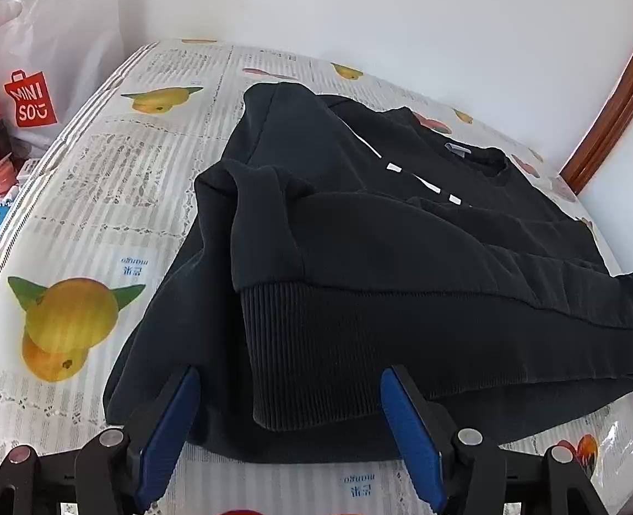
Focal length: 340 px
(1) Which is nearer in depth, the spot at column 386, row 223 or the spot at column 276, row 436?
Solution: The spot at column 276, row 436
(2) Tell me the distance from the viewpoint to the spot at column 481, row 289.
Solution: About 17.1 centimeters
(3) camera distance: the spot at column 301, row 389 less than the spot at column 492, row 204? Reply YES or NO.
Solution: YES
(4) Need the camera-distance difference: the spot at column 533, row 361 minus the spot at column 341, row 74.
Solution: About -29.9 centimeters
